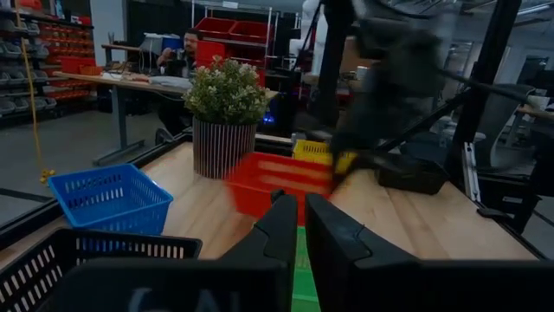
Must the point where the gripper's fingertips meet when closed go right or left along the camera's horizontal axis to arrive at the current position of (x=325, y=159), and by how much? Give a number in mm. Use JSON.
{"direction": "right", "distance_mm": 107}

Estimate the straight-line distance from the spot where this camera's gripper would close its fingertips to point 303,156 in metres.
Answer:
0.618

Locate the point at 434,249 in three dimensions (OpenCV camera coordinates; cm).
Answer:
(25.6, 14.9, 46.0)

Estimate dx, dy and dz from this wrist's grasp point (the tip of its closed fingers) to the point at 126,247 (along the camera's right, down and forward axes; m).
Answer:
(-0.167, 0.072, 0.176)

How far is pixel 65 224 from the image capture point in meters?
0.406

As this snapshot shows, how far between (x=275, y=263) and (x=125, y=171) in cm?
47.7

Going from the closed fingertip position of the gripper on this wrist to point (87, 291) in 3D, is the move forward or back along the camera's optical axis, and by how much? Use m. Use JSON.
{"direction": "back", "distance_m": 0.076}

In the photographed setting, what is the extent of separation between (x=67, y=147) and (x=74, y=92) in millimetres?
1789

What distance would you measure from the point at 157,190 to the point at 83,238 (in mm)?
117

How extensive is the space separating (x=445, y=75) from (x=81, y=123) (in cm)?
514.4

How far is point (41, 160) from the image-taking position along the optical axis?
291.2 centimetres

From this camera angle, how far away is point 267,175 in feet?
2.041

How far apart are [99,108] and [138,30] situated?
5.587 ft

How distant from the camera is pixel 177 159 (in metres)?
0.684

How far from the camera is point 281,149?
840mm

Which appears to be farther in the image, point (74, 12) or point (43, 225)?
point (74, 12)

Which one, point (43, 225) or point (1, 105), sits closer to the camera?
point (43, 225)

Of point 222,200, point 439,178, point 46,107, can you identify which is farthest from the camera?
point 46,107

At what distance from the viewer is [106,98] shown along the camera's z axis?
16.166ft

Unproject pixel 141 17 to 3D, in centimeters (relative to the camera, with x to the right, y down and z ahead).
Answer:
(-206.9, -211.6, 416.8)

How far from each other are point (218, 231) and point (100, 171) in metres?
0.212

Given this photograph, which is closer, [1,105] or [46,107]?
[1,105]

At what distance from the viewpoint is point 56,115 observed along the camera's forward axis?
4.384m

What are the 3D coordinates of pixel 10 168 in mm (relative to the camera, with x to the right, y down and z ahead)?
(-2598, 94, 2684)

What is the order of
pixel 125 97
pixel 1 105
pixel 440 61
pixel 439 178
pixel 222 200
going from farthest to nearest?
pixel 1 105 → pixel 125 97 → pixel 439 178 → pixel 222 200 → pixel 440 61

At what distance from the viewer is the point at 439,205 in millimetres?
633

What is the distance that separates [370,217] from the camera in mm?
544
